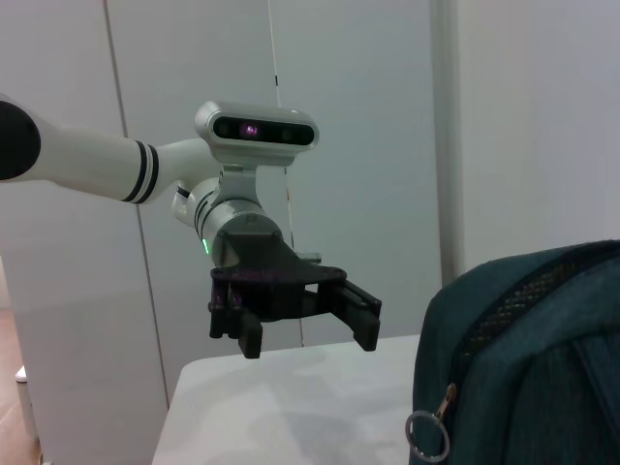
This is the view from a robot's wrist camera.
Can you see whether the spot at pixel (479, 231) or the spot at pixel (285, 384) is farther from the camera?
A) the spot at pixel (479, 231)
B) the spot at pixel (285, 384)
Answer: A
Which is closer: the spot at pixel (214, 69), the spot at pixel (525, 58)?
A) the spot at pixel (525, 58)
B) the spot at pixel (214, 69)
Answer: A
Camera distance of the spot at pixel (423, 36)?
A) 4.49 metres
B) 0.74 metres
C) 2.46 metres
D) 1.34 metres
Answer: D
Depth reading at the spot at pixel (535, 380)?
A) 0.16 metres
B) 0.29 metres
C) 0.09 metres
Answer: B
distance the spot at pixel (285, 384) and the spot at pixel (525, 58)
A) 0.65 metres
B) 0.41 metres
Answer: A
